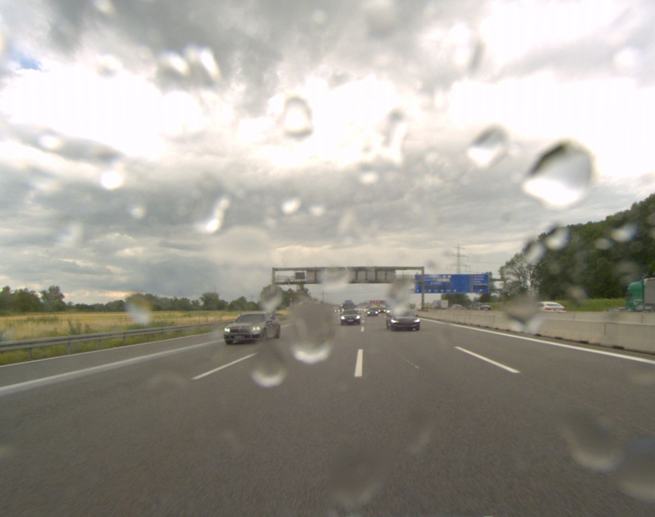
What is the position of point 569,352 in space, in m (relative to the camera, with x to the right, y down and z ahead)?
(7.65, 2.94, 12.18)

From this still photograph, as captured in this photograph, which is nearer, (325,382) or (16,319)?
(325,382)

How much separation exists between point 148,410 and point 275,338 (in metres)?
15.8

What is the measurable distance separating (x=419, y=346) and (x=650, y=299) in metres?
32.4

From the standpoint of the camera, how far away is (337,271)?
243ft

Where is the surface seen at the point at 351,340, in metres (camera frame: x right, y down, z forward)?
(1.26, 4.16, 20.42)

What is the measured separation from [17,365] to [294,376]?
11711 millimetres

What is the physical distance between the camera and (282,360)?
42.5 feet

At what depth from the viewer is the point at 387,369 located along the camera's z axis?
1027cm

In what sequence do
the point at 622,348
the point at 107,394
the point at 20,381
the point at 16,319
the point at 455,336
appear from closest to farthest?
the point at 107,394 < the point at 20,381 < the point at 622,348 < the point at 455,336 < the point at 16,319

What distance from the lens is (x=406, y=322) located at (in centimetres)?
2771

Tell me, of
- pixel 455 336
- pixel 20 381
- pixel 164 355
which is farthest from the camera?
pixel 455 336

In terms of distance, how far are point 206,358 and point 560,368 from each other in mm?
11151

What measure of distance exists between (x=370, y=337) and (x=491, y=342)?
22.1ft

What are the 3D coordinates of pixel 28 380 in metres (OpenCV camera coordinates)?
(-7.75, 3.20, 10.79)

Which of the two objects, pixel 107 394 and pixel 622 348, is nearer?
pixel 107 394

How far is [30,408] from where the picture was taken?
7.57m

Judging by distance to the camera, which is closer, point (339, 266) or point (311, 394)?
point (311, 394)

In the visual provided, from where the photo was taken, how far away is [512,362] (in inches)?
417

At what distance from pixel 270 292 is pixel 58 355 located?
190 feet

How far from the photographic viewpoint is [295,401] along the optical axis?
715 centimetres

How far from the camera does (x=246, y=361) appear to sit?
13251mm

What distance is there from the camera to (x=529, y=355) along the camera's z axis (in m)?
11.9
